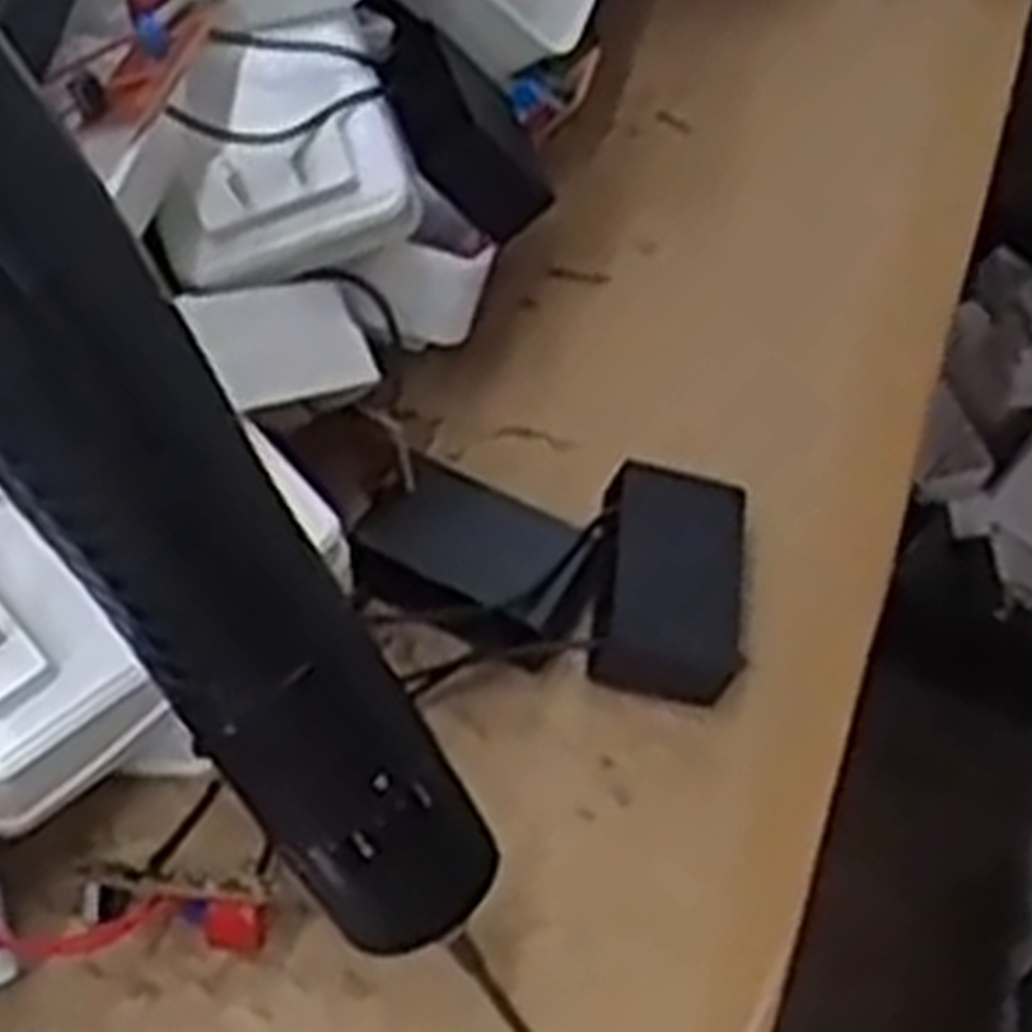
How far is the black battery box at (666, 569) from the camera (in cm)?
43.5
